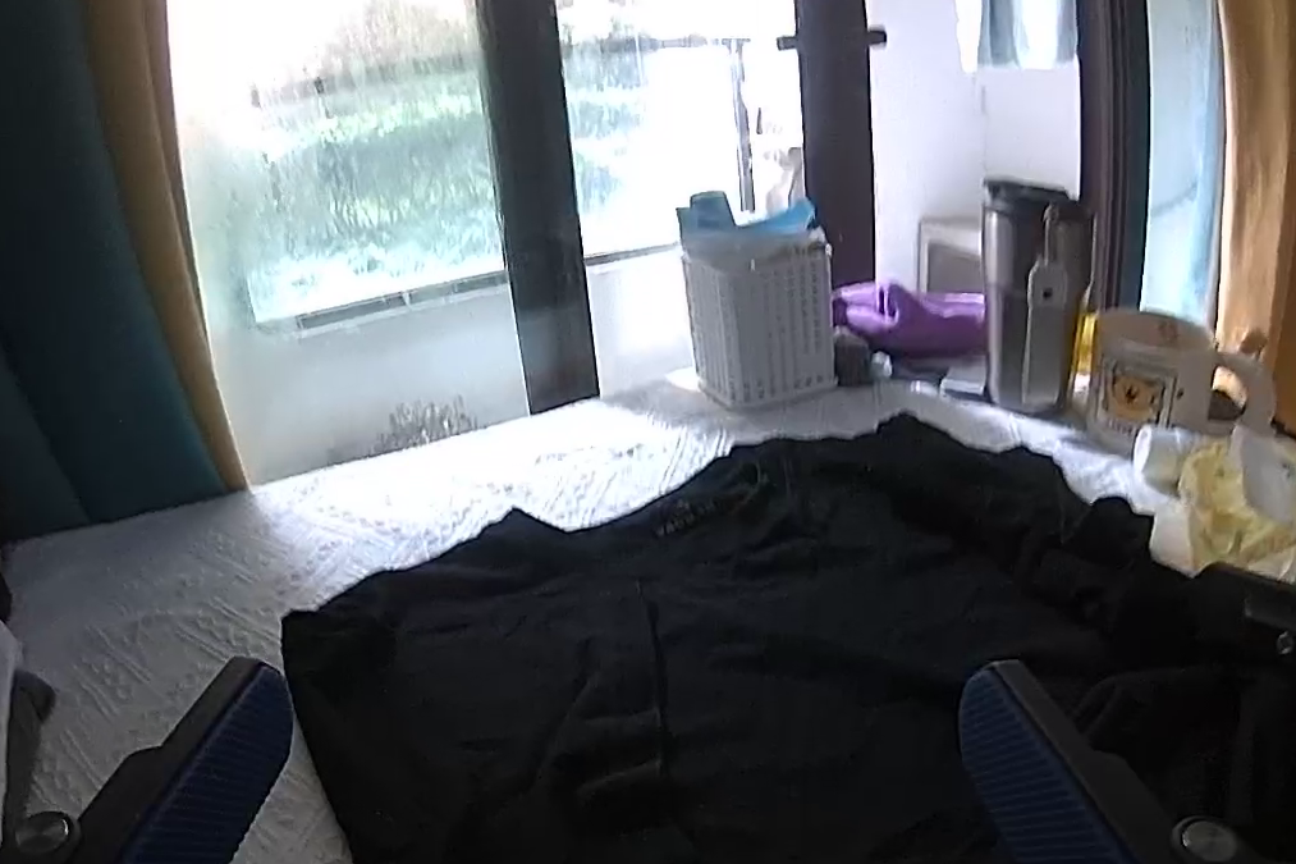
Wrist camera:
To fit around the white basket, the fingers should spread 115 mm.
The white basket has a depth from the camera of 602 mm.
